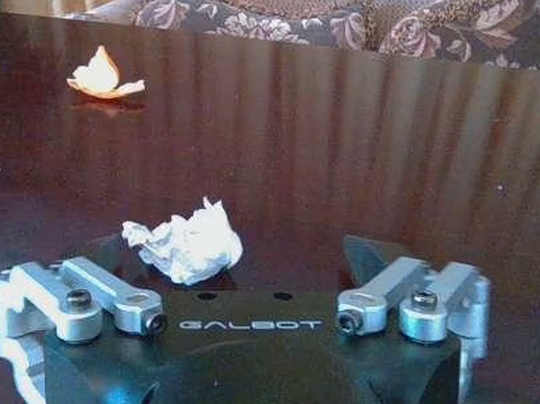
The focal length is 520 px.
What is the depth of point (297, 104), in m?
0.373
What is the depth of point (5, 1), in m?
2.687
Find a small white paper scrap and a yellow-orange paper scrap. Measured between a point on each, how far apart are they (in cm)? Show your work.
Small white paper scrap: at (191, 249), depth ≈ 20.3 cm
Yellow-orange paper scrap: at (95, 79), depth ≈ 38.7 cm
Difference across the image ≈ 11.5 cm
Depth difference = 38.7 − 20.3 = 18.4 cm
Total distance = √(difference across the image² + depth difference²) = √(11.5² + 18.4²) = 21.7 cm
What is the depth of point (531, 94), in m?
0.394
